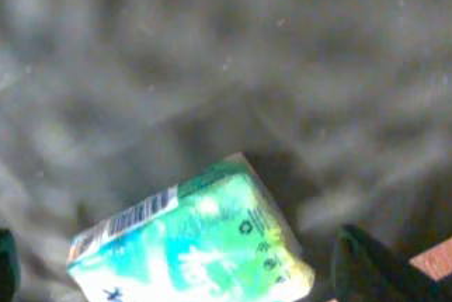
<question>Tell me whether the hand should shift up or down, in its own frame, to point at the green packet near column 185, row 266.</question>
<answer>Move down.</answer>
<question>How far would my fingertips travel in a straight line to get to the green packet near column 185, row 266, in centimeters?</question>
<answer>6.8 centimeters in a straight line.</answer>
